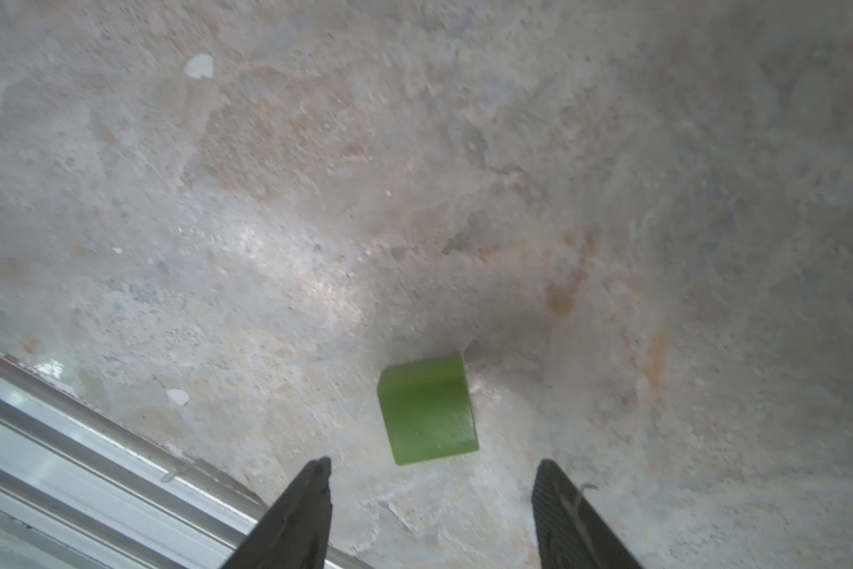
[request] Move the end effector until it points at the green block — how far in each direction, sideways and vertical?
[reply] 0.3 cm to the left and 0.0 cm up to line up with the green block.
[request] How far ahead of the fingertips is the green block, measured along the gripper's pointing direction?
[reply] Close to 2.4 cm.
